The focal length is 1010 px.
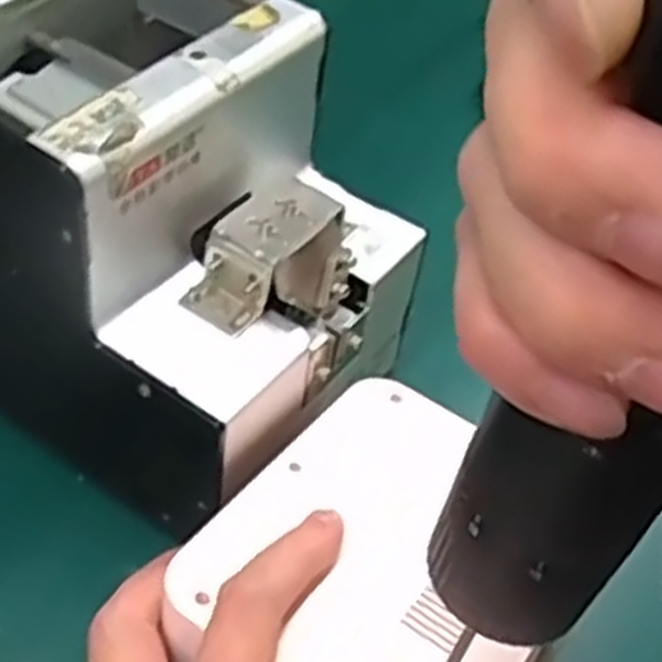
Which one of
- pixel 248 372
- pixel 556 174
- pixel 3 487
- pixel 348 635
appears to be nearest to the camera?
pixel 556 174

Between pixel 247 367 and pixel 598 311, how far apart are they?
0.199 meters

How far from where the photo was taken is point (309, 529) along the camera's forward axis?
29.6 cm

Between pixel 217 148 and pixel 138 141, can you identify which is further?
pixel 217 148

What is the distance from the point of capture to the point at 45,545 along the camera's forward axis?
0.356 meters

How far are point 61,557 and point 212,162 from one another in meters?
0.149

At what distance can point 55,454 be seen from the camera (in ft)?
1.234

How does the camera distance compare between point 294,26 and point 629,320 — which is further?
point 294,26

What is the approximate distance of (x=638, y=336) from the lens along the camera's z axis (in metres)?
0.135

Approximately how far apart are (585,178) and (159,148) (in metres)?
0.198

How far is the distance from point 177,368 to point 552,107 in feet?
0.686

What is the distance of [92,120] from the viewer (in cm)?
29.1

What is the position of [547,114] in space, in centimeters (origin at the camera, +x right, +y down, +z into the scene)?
(2.7, -2.7, 12.8)

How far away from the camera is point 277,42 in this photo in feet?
1.105

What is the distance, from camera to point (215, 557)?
0.975 ft

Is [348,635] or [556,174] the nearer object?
[556,174]

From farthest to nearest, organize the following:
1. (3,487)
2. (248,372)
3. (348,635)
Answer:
(3,487) > (248,372) > (348,635)

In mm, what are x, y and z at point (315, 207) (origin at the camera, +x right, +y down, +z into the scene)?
(-6, -42, 344)

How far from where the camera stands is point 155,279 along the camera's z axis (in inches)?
13.74

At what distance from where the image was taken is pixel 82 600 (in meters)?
0.346

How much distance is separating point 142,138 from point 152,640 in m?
0.145

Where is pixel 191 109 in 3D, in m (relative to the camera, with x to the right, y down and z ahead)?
(-0.043, -0.068, 0.309)

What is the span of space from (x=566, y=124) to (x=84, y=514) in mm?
284
